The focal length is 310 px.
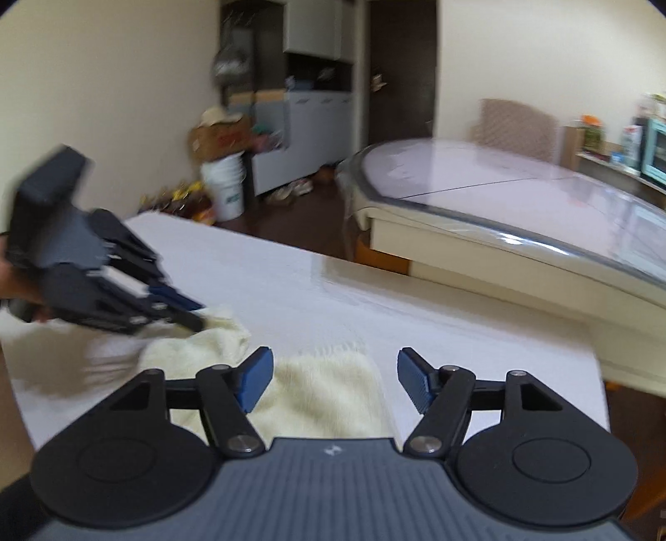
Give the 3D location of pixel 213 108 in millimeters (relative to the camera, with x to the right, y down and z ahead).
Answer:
(-843, -1219, 1819)

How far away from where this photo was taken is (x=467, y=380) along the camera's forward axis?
8.3 cm

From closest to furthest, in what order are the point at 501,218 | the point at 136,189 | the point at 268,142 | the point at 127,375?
1. the point at 127,375
2. the point at 501,218
3. the point at 136,189
4. the point at 268,142

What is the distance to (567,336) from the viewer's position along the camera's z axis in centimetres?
26.0

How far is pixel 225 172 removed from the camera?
76.27 inches

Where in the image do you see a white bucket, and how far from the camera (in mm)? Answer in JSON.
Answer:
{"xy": [223, 186], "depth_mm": 1976}

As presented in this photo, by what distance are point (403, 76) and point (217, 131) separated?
2098 mm

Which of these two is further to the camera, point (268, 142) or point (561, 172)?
point (268, 142)

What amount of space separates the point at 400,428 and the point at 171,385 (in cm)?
16.7

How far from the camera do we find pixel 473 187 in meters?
0.378

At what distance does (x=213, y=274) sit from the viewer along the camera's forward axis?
0.366 m

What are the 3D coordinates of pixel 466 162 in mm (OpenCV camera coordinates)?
(261, -234, 535)

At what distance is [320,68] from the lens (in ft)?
8.823

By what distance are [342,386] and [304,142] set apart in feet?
8.666

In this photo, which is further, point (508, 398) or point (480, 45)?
point (480, 45)

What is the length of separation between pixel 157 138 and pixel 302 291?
198.7 cm

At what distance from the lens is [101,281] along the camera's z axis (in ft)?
0.633

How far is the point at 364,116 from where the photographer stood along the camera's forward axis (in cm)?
307.9
